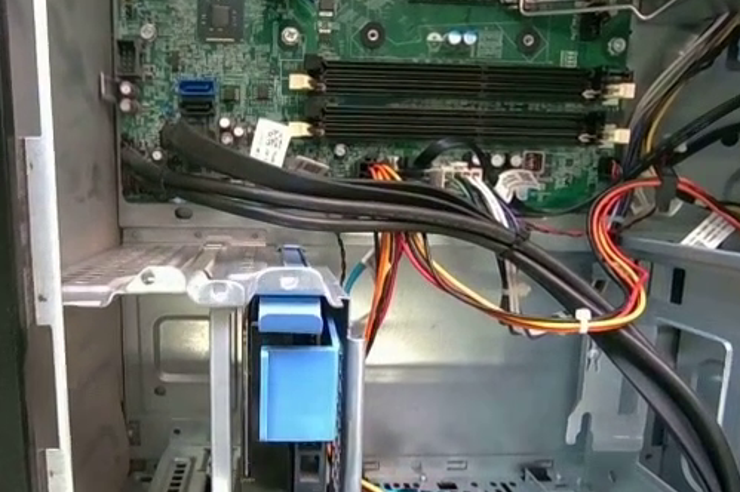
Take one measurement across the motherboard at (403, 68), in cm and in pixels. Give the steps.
Physical span ≈ 24.3 cm
Endpoints: (117, 68), (626, 68)
Span in pixels = 626 − 117 = 509 px
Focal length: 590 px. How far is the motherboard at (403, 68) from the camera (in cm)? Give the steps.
Distance from the camera = focal length × physical span ÷ span in pixels = 590 × 24.3 ÷ 509 = 28.2 cm
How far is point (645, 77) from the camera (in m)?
0.294
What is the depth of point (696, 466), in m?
0.203
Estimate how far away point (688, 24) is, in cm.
28.8
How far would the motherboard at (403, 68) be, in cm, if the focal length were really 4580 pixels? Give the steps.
Distance from the camera = focal length × physical span ÷ span in pixels = 4580 × 24.3 ÷ 509 = 218.7 cm
